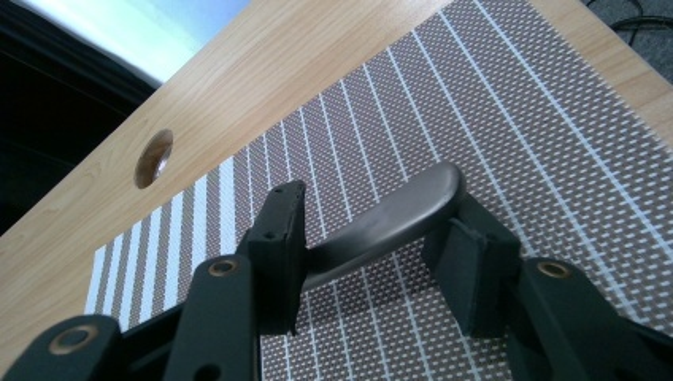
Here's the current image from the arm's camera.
the spot at [146, 203] vs the spot at [118, 99] nearer ... the spot at [146, 203]
the spot at [437, 243] z distance from camera ... 85 millimeters
point-to-point distance the spot at [30, 134]–the spot at [437, 243] ... 1567 millimeters
